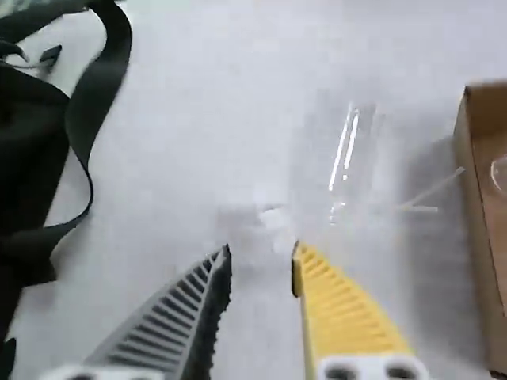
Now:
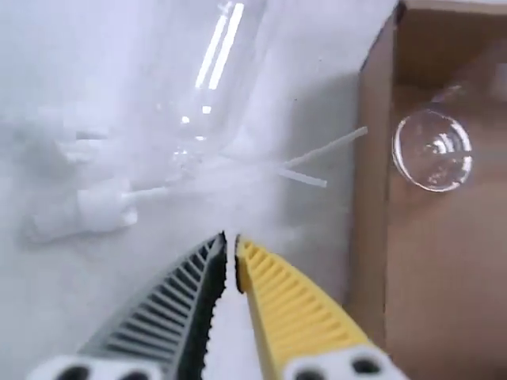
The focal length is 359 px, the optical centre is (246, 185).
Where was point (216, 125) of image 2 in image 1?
[354, 185]
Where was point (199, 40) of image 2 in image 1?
[333, 135]
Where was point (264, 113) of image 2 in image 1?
[386, 172]
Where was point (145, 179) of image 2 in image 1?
[311, 226]
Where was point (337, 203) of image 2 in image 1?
[456, 227]
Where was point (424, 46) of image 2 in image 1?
[493, 109]
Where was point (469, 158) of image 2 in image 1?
out of view
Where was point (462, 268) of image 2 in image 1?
out of view
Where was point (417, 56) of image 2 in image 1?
[491, 116]
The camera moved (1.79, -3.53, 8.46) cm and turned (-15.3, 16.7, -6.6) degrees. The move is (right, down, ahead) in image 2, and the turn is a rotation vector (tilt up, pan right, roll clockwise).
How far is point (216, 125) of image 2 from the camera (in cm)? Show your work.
Same point in image 1: (354, 185)
Lens distortion: small
Without the rotation = (354, 185) rotated by (15.3, -16.7, 6.6) degrees = (252, 95)
Parallax in x = 252 - 216 = 36 px
Pixels from centre = 252 - 246 = 6 px
Depth = (focal length * move right - pixels from centre * move ahead) / parallax = (359 * 1.79 - 6 * 8.46) / 36 = (642.61 - 50.76) / 36 = 591.85 / 36 = 16.4 cm
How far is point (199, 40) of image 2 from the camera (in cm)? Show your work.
Same point in image 1: (333, 135)
Lens distortion: small
Without the rotation = (333, 135) rotated by (15.3, -16.7, 6.6) degrees = (240, 39)
Parallax in x = 240 - 199 = 41 px
Pixels from centre = 240 - 246 = -6 px
Depth = (focal length * move right - pixels from centre * move ahead) / parallax = (359 * 1.79 - (-6) * 8.46) / 41 = (642.61 - (-50.76)) / 41 = 693.37 / 41 = 16.9 cm
